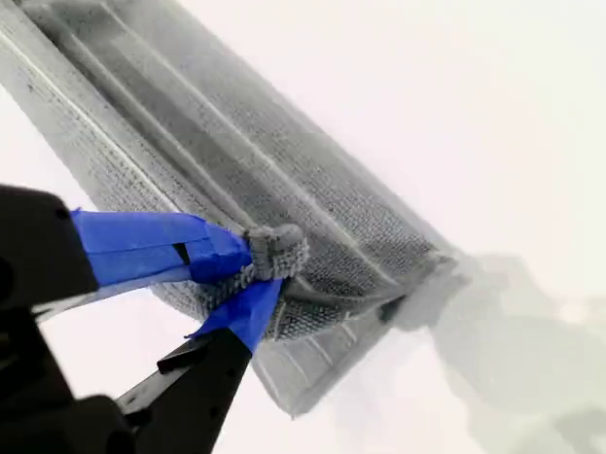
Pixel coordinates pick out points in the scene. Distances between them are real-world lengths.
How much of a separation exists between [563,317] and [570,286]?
1.3 centimetres

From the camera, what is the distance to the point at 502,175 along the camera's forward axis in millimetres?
171

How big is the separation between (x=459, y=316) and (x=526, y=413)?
46mm

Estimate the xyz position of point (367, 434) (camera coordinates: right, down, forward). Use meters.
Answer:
(0.034, 0.110, 0.235)

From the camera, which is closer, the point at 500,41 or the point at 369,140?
the point at 500,41

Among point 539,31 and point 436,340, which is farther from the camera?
point 436,340

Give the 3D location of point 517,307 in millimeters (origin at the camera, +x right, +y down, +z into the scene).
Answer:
(86, 32, 175)

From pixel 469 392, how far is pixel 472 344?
0.074 feet

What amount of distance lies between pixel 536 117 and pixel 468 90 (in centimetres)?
2.8

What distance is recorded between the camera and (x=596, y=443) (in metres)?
0.165

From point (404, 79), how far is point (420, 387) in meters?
0.142

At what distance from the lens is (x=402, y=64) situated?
18.9 cm

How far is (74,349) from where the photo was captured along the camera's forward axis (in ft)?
1.594

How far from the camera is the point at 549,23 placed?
0.501 ft

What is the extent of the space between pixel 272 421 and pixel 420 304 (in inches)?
5.53

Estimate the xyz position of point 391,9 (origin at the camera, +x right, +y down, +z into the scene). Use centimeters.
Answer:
(3.8, -9.3, 18.9)

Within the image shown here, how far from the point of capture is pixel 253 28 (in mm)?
239

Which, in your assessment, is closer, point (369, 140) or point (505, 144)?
point (505, 144)

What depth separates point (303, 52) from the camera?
0.724ft

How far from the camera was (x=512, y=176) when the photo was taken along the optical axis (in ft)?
0.552

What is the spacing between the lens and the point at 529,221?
167mm
